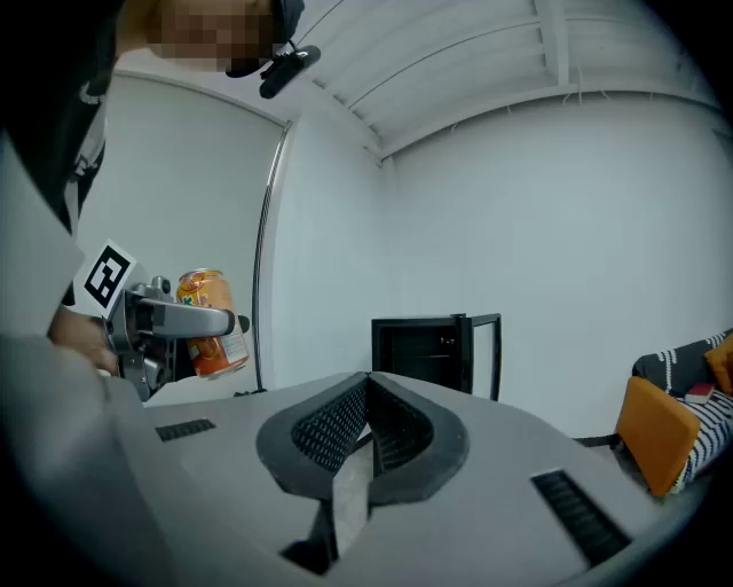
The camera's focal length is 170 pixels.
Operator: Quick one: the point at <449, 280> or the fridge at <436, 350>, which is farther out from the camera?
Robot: The point at <449, 280> is the farther one.
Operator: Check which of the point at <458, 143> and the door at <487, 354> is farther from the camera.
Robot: It would be the point at <458, 143>.
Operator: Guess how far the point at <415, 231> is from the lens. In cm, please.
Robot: Roughly 147.0 centimeters.
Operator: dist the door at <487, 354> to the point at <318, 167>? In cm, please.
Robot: 157.0 centimeters or so.
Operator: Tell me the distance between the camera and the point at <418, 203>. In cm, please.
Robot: Estimated at 144.9 centimeters.
